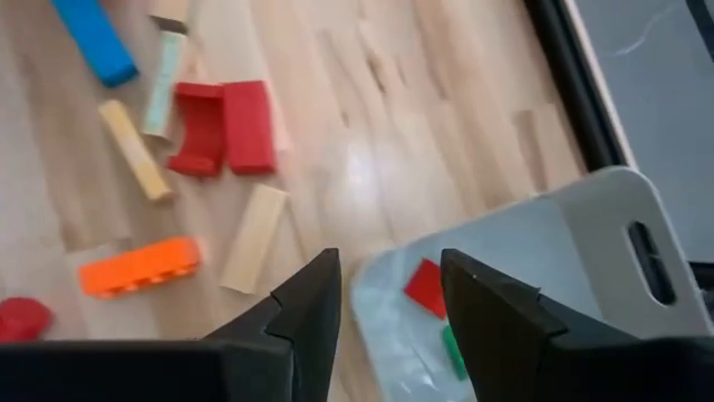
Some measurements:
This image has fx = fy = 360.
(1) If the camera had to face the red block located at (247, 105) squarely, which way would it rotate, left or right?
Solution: Left.
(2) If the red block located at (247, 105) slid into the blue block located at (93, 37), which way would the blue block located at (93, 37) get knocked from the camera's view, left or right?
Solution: Left.
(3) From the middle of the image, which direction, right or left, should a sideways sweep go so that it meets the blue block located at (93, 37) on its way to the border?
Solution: Left.
